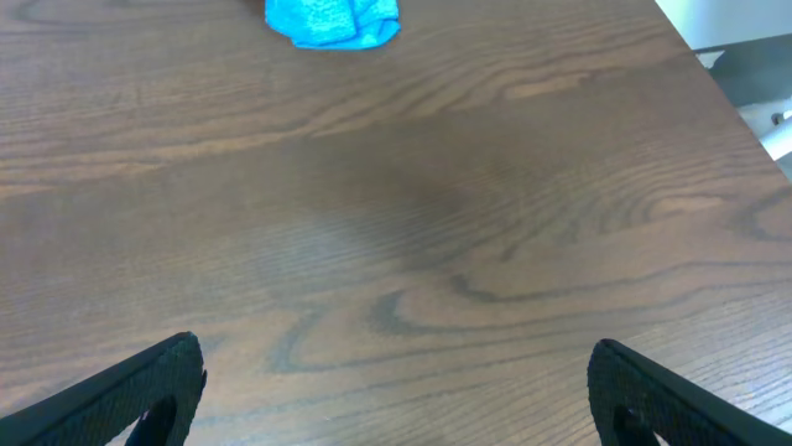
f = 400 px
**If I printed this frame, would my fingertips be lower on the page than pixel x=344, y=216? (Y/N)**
Y

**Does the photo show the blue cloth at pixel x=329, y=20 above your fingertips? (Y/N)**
Y

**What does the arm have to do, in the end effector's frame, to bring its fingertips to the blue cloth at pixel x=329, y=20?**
0.072m left; 0.089m up; 0.424m forward

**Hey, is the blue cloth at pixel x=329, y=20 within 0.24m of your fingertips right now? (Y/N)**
N

